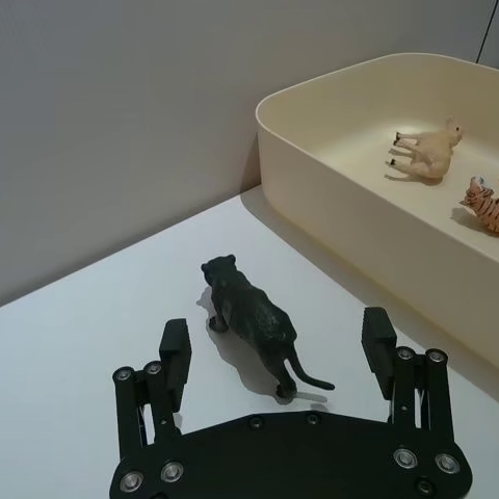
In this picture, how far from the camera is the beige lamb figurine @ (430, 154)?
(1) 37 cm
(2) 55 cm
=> 1
